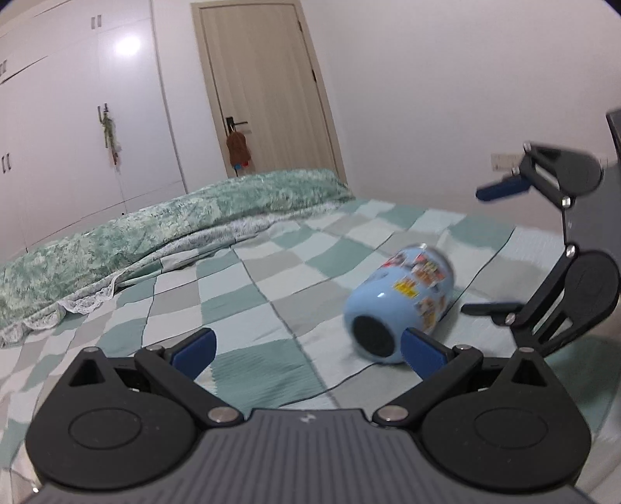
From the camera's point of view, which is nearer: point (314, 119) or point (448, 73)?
point (448, 73)
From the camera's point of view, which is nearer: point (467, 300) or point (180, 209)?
point (467, 300)
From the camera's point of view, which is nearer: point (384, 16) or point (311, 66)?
point (384, 16)
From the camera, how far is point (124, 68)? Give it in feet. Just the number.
4.3
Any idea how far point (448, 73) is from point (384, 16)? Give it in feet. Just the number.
1.9
